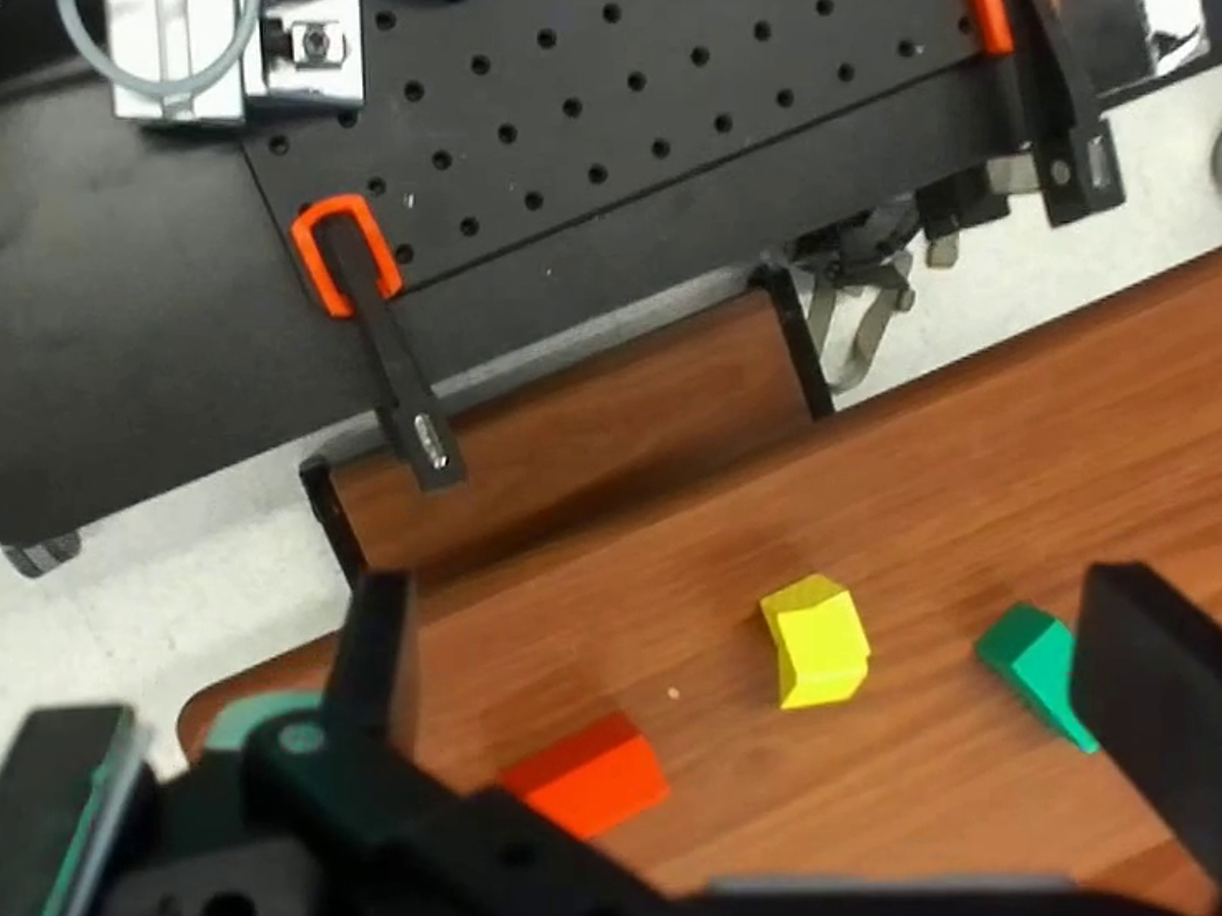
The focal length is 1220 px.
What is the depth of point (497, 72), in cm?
45.0
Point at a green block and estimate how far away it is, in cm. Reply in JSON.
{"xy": [1023, 644], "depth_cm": 52.2}
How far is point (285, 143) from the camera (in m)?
0.440
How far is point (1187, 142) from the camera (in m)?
1.404
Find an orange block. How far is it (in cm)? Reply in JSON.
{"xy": [587, 782], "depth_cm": 48.4}
